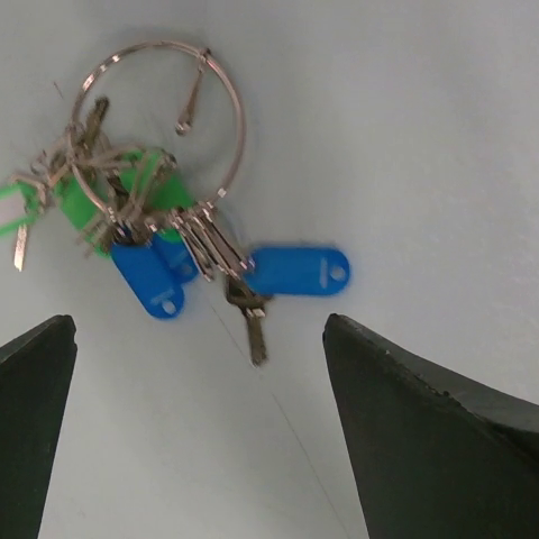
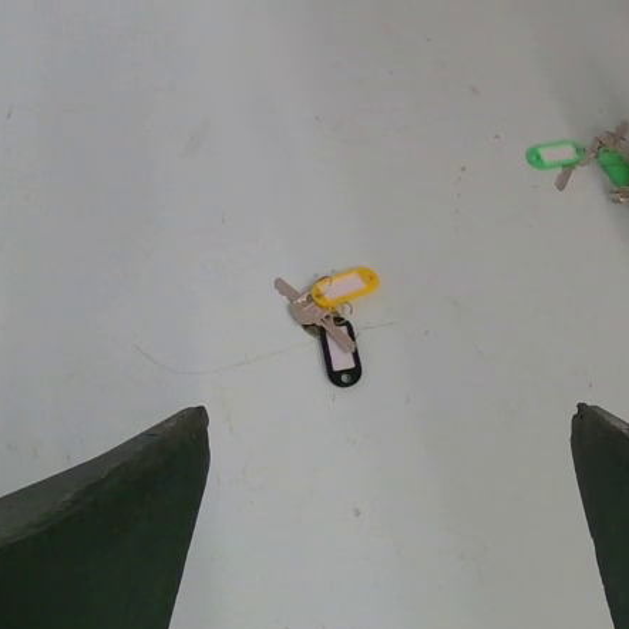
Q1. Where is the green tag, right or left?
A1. Right.

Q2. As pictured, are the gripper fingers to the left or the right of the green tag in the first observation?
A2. Right.

